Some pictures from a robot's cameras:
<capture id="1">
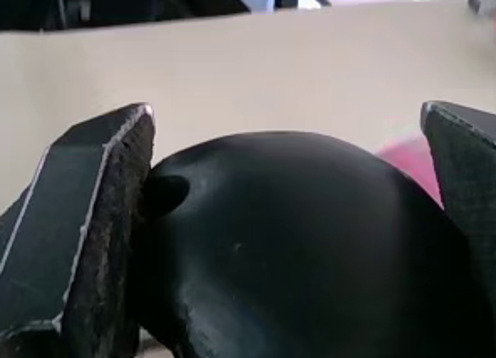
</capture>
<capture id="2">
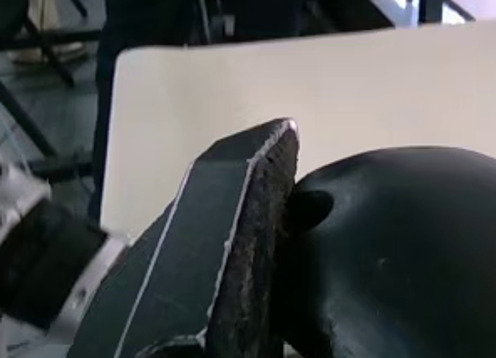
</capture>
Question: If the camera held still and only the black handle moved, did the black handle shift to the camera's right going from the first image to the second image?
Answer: yes

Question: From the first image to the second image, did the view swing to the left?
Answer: yes

